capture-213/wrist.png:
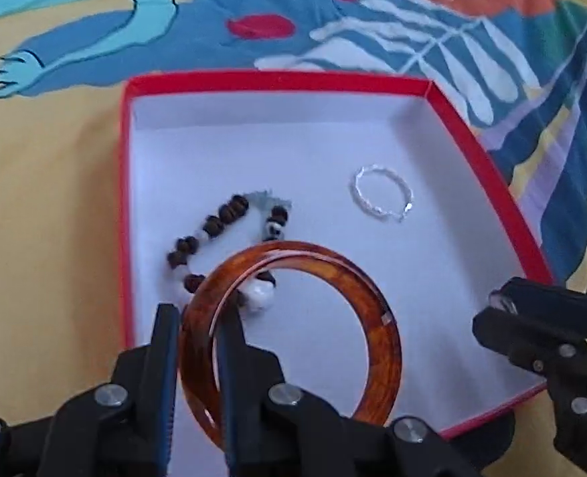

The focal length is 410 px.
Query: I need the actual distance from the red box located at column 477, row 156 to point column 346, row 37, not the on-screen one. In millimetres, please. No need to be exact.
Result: roughly 155 millimeters
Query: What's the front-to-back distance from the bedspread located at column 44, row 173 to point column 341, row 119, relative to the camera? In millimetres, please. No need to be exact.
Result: roughly 61 millimeters
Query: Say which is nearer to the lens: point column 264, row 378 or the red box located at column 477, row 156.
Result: point column 264, row 378
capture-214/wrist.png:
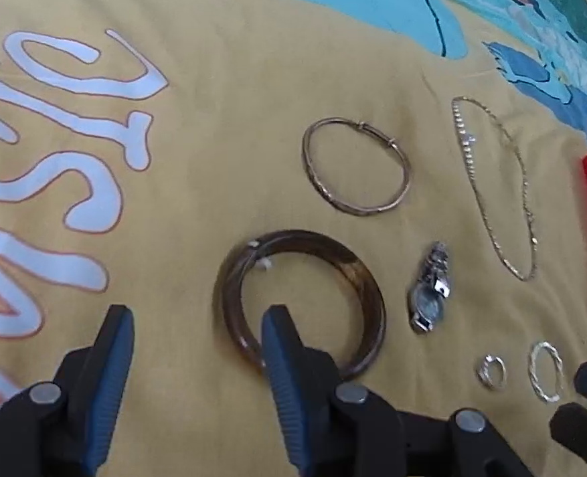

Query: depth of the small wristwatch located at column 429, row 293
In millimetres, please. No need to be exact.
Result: roughly 212 millimeters
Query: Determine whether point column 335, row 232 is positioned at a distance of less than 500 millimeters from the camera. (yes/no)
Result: yes
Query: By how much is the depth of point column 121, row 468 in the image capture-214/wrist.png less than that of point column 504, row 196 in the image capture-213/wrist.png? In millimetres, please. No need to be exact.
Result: 96 millimeters
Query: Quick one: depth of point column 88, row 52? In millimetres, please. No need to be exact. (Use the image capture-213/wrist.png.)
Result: roughly 278 millimeters
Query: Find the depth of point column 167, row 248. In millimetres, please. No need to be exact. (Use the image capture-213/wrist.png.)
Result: roughly 190 millimeters
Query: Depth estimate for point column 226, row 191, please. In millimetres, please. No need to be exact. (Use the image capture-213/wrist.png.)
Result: roughly 215 millimeters
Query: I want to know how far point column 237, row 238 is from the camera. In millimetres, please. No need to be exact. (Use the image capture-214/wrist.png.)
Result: roughly 186 millimeters
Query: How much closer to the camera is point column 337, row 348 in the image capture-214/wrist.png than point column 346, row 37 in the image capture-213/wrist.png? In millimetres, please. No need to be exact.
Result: 135 millimeters
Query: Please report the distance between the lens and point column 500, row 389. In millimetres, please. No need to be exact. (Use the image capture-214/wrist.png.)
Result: roughly 197 millimeters
